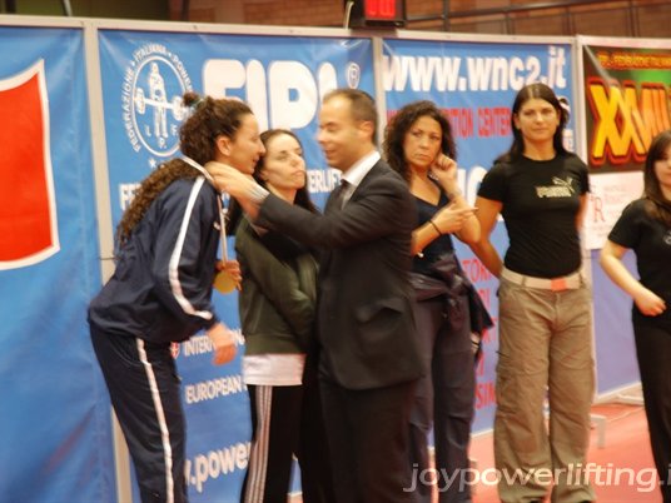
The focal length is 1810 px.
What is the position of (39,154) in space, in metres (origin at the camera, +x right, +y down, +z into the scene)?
(-1.13, -0.37, 6.91)

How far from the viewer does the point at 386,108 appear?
9.29 m

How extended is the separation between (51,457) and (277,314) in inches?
50.9

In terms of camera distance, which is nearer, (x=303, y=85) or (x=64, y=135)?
(x=64, y=135)

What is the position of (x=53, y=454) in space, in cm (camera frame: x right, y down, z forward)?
(-110, 79, 706)

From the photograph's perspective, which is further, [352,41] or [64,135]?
[352,41]

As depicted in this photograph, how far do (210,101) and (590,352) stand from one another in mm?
2399

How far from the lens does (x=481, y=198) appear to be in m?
7.73

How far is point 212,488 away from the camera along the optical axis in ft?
26.0

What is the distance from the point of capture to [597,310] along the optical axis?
11.4 metres

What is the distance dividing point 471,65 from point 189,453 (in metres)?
3.28

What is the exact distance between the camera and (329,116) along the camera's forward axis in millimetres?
5632

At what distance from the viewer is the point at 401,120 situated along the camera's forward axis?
7.16 m

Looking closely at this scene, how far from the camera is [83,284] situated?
719 centimetres

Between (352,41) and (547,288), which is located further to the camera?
(352,41)

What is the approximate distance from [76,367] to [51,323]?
236 millimetres

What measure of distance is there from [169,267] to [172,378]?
0.53 m

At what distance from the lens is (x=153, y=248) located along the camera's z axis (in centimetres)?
605

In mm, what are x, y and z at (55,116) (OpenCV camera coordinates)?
(-1088, -523, 7025)

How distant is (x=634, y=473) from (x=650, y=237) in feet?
5.82

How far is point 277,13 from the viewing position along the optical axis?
68.2 feet
